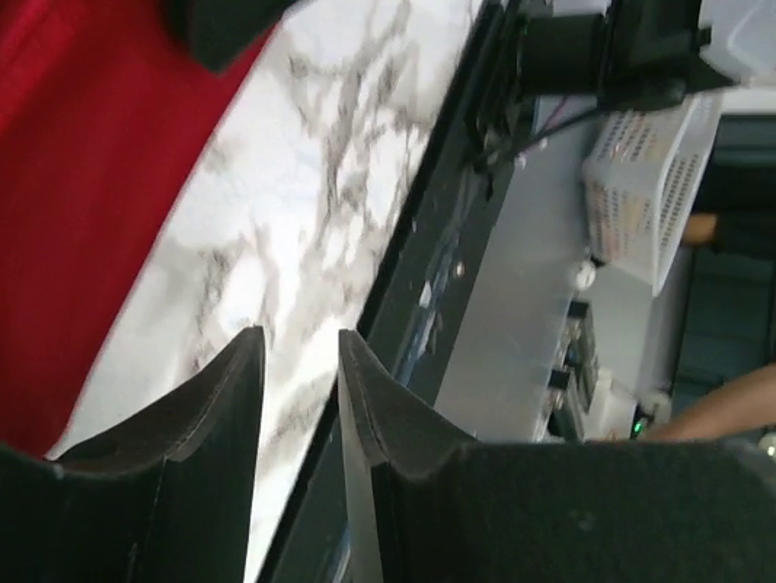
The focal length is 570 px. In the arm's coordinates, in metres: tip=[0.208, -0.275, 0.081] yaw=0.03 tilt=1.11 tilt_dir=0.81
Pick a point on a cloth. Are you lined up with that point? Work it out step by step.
Cloth: pixel (35, 120)
Where the gripper would land, going straight down: (137, 305)
Offset right in the image ≈ -0.034 m
Offset up in the image ≈ 0.057 m
Image right, in the arm's axes = (cos(yaw), sin(yaw)) = (cos(0.03), sin(0.03)) = (1.000, 0.030)
Image up, in the arm's axes = (-sin(yaw), cos(yaw)) = (-0.030, 1.000)
Move = offset right · image right + offset up · image up = -0.034 · (1.000, 0.030) + 0.057 · (-0.030, 1.000) = (-0.036, 0.056) m
New position = tip + move = (0.208, -0.275) + (-0.036, 0.056) = (0.172, -0.219) m
Length of the move = √((-0.036)² + 0.056²) = 0.067 m
Lined up (within 0.02 m)? 0.067 ≥ 0.02, so no
